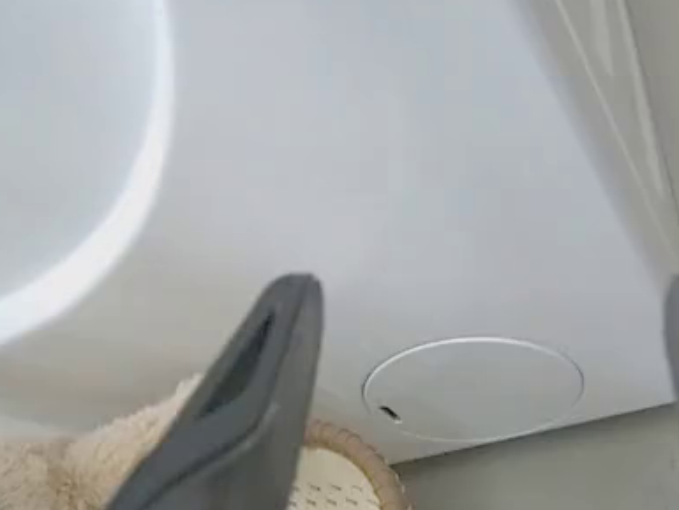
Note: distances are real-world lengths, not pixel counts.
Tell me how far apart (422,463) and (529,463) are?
0.233ft

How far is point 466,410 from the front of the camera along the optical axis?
452 mm

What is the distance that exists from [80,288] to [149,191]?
0.250ft

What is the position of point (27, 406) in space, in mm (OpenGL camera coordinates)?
(-160, -78, -473)

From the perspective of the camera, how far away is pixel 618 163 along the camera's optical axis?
0.327 metres

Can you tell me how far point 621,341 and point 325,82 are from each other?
0.667ft

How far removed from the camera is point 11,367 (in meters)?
0.440

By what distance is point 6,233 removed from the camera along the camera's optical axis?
38.9 cm

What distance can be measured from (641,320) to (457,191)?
0.124 metres

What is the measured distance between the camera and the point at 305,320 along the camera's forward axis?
0.101 metres

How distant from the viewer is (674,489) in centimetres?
44.7

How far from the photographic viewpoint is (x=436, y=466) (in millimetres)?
530

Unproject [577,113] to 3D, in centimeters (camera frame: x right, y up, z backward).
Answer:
(8.2, 4.9, -29.0)

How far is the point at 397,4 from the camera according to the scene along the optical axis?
0.257 metres

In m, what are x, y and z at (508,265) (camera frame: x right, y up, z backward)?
(0.070, -0.004, -0.353)

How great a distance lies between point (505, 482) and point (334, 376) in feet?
0.473

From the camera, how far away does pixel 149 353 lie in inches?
16.62

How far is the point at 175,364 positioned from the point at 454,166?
0.189 metres
